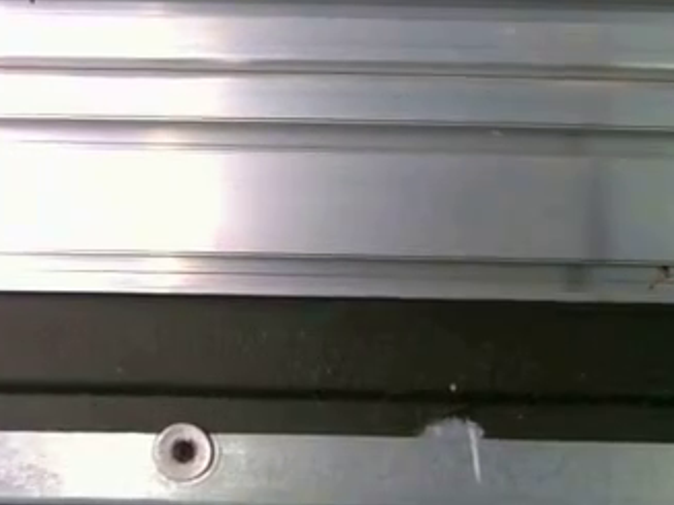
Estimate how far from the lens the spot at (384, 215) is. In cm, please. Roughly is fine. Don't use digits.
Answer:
twenty-four centimetres
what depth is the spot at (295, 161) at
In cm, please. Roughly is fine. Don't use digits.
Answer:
twenty-four centimetres
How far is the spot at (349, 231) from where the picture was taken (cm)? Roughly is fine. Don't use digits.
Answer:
twenty-four centimetres
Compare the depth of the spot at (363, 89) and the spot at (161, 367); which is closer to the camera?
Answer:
the spot at (161, 367)
